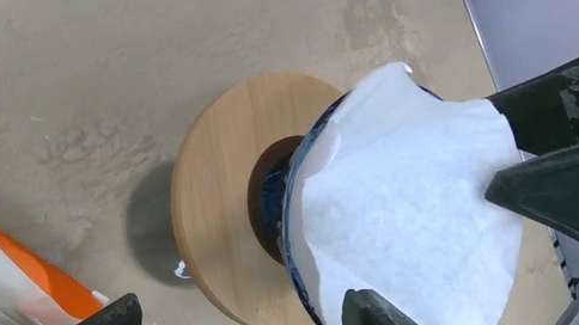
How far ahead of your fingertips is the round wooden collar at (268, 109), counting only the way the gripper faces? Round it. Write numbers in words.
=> Four inches
